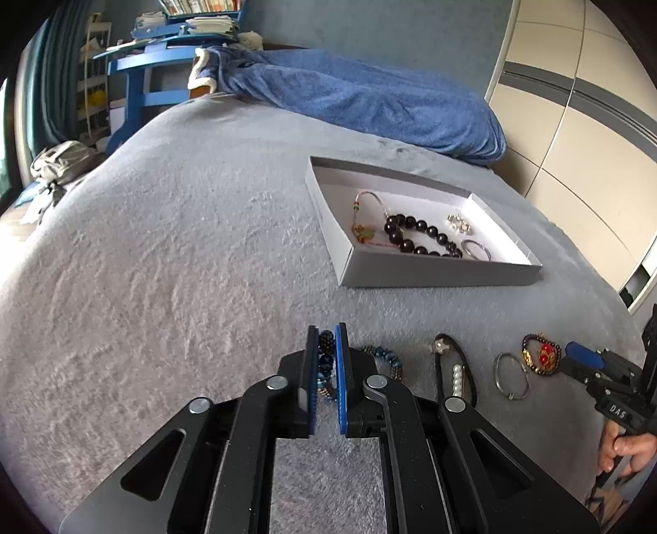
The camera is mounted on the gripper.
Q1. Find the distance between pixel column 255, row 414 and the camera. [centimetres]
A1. It's about 6.1 centimetres away.

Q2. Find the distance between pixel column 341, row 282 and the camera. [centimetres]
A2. It's about 18.3 centimetres away.

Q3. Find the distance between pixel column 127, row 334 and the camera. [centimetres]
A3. It's about 11.3 centimetres away.

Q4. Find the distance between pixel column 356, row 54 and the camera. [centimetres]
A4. It's about 122.7 centimetres away.

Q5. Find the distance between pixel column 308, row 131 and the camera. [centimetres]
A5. It's about 55.2 centimetres away.

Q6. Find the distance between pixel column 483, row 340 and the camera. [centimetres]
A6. It's about 18.1 centimetres away.

